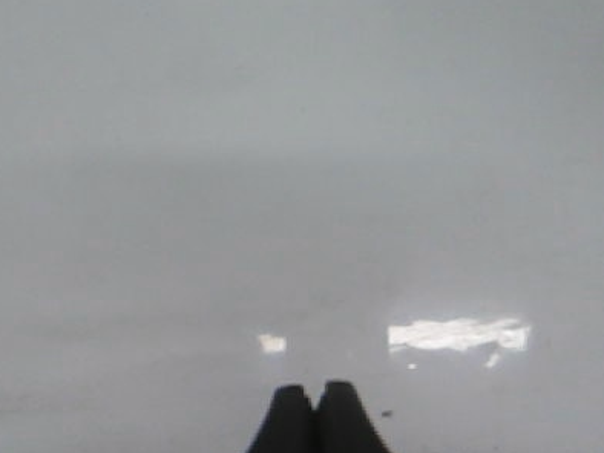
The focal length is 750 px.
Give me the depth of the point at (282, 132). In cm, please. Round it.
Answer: The depth is 16 cm.
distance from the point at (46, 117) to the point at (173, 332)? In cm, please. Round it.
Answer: Looks like 6 cm.
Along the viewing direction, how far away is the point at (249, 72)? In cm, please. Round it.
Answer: I'd say 17 cm.
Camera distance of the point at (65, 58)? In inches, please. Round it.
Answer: Looks like 7 in.
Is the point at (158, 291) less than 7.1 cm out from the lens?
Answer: No.
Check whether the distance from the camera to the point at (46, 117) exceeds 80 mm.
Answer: Yes.
